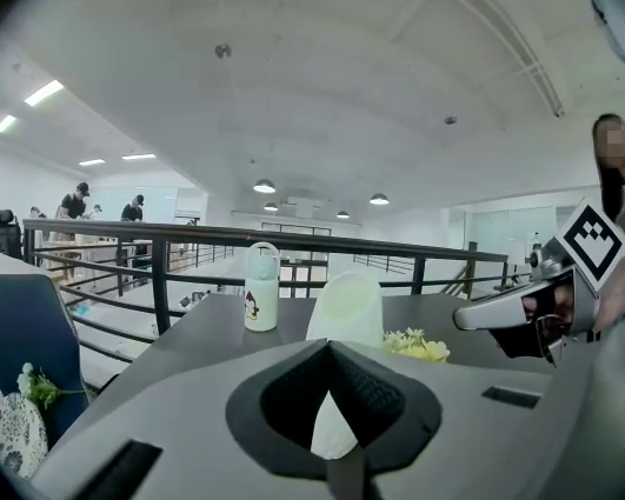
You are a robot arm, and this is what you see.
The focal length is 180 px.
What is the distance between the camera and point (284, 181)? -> 556 cm.
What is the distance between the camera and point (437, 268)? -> 330 cm.
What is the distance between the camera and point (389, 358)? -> 7 cm.
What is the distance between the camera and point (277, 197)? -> 640 cm.
